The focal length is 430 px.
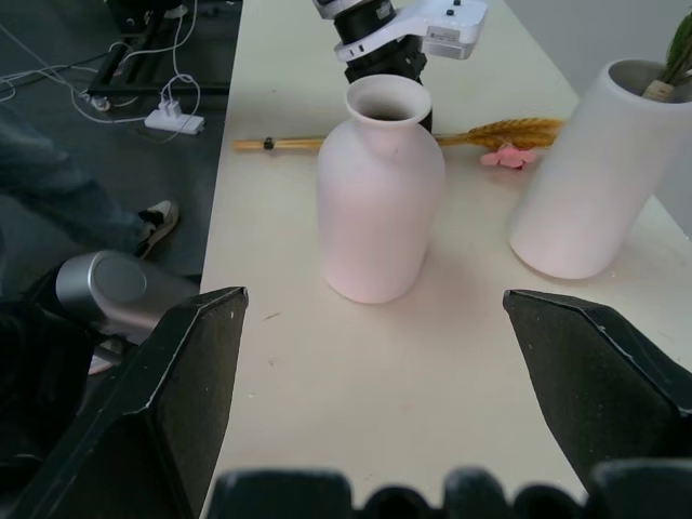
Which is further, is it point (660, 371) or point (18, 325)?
point (18, 325)

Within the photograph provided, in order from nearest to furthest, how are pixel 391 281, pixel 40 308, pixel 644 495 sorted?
pixel 644 495, pixel 391 281, pixel 40 308

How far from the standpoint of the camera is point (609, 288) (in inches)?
13.04

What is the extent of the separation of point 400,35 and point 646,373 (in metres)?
0.30

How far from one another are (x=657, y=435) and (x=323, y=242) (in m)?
0.24

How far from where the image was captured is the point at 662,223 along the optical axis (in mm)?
373

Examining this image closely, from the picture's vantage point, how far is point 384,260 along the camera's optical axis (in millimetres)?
265

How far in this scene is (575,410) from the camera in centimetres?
7.6

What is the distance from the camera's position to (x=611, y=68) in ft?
0.82

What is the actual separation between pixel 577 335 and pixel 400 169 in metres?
0.16

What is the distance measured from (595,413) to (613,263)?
0.33 m

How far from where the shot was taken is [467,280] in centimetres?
32.8

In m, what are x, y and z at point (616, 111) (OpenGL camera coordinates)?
(0.155, 0.082, -0.236)

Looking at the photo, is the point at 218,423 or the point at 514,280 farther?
the point at 514,280

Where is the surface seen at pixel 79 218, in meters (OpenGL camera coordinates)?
(-0.628, 0.096, -1.018)

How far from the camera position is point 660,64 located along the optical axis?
0.25 m

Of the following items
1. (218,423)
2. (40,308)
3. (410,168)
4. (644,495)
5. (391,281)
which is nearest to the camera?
(644,495)

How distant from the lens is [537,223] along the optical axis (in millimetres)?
300

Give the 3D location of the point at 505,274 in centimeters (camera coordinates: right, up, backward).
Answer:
(12.9, -1.2, -33.3)

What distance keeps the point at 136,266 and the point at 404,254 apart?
31.4 centimetres

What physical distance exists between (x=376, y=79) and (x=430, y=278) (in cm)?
15.7

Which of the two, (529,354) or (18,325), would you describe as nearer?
(529,354)

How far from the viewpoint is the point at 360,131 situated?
0.22 metres
